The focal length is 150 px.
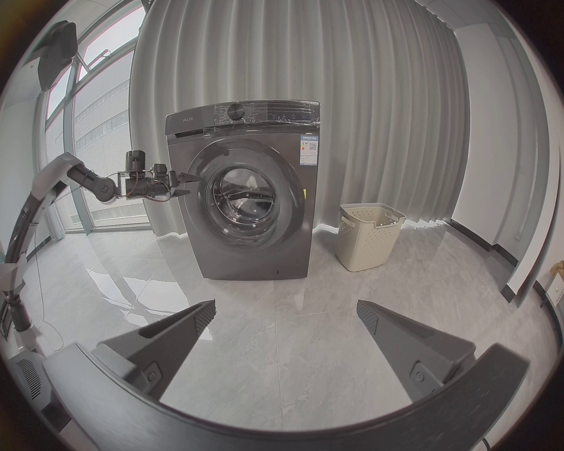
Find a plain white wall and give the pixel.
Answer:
(498, 146)

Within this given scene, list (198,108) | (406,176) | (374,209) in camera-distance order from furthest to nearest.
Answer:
(406,176) → (374,209) → (198,108)

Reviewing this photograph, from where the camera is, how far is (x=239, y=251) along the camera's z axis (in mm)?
702

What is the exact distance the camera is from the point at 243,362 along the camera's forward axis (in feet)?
1.41

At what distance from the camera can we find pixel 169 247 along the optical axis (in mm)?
1060

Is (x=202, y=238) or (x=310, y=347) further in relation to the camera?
(x=202, y=238)

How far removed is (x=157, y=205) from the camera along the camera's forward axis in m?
1.08

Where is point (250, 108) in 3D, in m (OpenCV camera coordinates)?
(-0.110, -0.397, 0.435)

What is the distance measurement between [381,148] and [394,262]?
909 mm

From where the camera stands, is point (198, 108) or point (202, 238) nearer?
point (198, 108)

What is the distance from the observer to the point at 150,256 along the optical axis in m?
0.94

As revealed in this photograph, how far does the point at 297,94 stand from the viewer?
0.82 metres

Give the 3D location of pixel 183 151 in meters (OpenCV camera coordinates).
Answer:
(-0.377, -0.279, 0.483)

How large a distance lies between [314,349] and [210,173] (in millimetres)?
792

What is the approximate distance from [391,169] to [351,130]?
0.53m

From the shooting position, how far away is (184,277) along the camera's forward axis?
2.611ft

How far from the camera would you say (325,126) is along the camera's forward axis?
3.160ft

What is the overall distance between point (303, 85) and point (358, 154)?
66.0 cm
